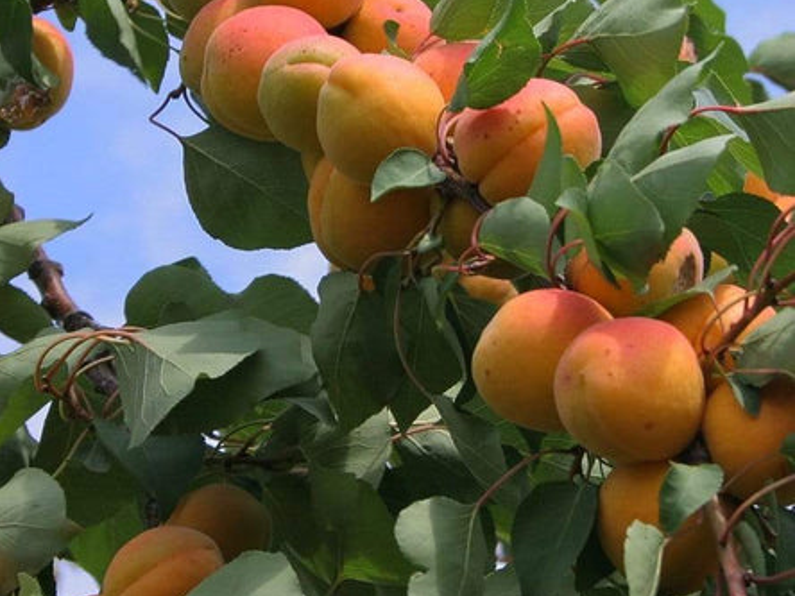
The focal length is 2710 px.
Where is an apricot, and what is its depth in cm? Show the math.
Position in the image: (631, 389)
Edge pixels: (564, 353), (697, 426)
Span in the image = sqrt((697 - 564)^2 + (426 - 353)^2) = 152 px
Real span ≈ 4.7 cm
Distance = focal length * real span / span in the image = 2710 * 4.7 / 152 = 83.8 cm
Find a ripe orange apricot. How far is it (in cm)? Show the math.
Position in the image: (521, 136)
Edge pixels: (459, 163), (589, 110)
Span in the image = sqrt((589 - 459)^2 + (163 - 110)^2) = 140 px
Real span ≈ 4.7 cm
Distance = focal length * real span / span in the image = 2710 * 4.7 / 140 = 91.0 cm
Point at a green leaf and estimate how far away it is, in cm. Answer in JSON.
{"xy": [444, 571], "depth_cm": 88.5}
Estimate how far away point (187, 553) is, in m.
1.004
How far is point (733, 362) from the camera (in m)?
0.859
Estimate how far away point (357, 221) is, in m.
0.954
